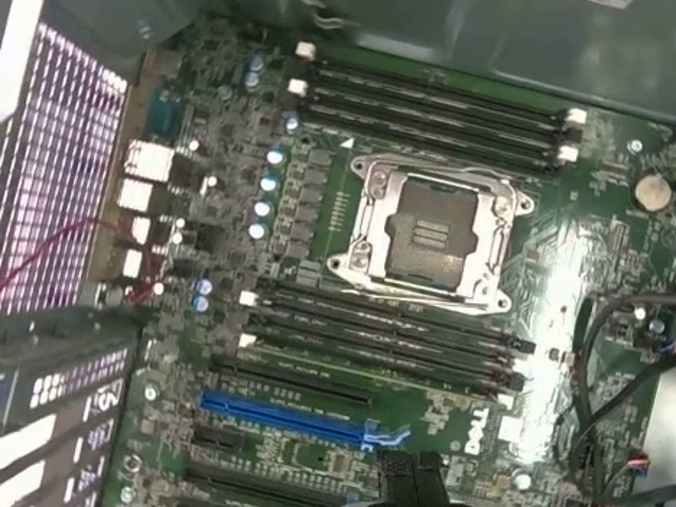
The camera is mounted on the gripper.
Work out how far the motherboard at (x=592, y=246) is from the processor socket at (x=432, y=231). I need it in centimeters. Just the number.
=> 9.1
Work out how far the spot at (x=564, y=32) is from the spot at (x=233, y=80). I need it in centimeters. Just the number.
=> 18.0
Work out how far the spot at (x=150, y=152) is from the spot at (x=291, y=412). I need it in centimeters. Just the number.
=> 15.8
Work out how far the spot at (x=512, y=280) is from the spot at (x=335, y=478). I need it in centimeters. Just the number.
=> 14.9
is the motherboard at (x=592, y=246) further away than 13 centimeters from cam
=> Yes.
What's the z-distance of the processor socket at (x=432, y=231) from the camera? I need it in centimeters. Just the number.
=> 31.5
